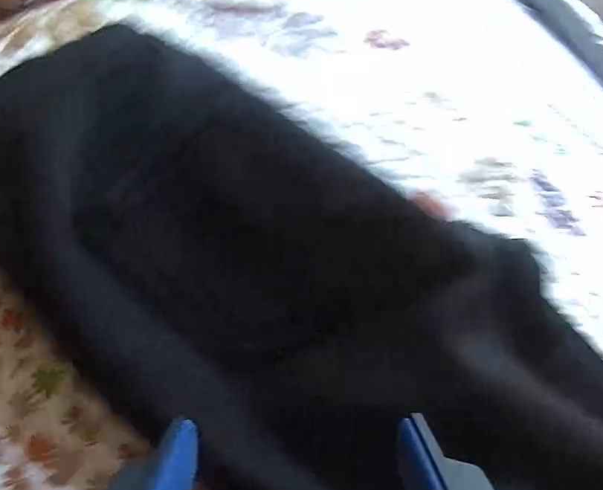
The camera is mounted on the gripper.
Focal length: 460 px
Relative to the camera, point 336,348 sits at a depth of 17.0 centimetres.
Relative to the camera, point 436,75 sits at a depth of 48.1 centimetres.
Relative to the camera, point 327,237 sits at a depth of 17.9 centimetres.
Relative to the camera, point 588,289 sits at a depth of 31.8 centimetres.
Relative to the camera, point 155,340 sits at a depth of 15.9 centimetres.
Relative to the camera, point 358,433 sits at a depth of 15.5 centimetres.
